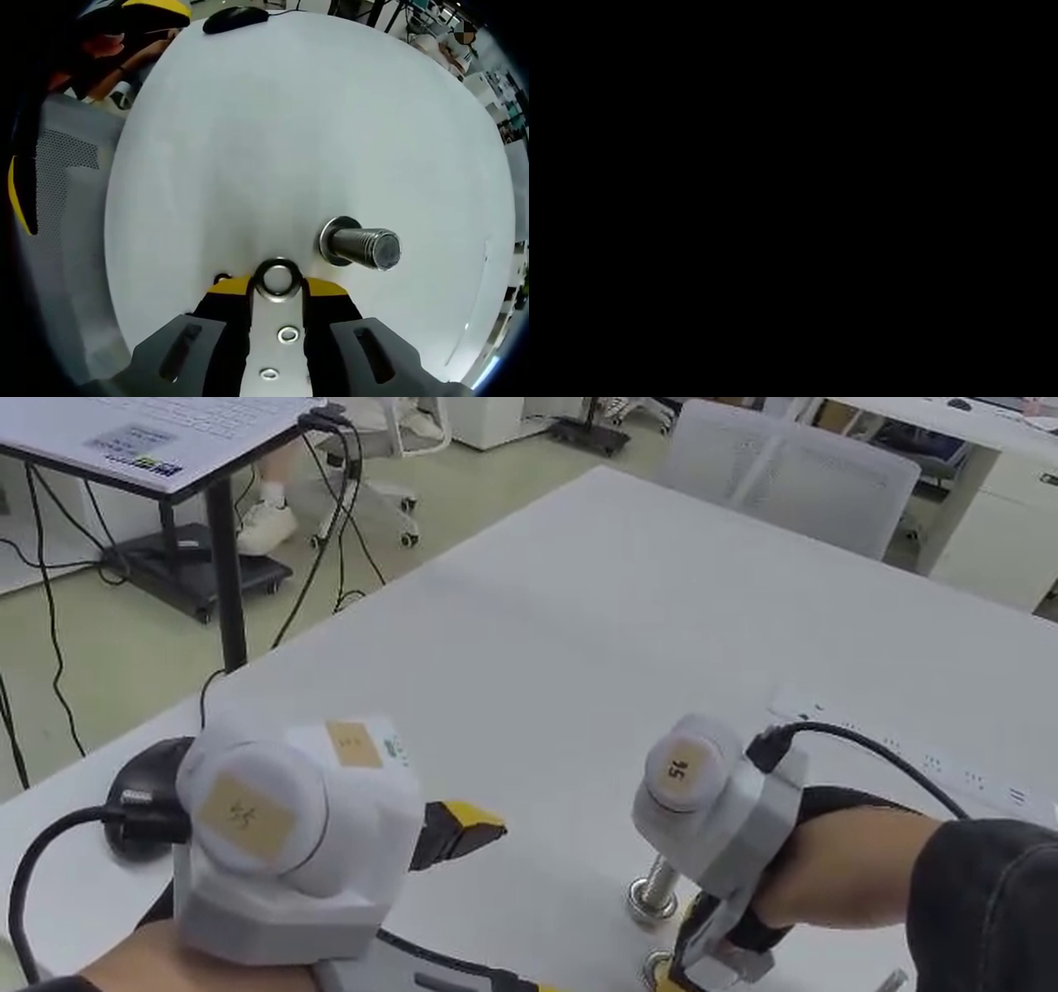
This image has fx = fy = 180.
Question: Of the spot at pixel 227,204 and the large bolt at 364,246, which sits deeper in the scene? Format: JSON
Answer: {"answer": "spot at pixel 227,204"}

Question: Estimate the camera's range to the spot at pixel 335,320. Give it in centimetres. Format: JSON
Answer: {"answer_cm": 6.0}

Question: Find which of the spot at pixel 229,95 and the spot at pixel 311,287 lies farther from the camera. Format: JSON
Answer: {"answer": "spot at pixel 229,95"}

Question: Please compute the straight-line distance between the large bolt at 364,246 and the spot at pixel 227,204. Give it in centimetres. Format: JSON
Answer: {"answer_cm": 9.9}

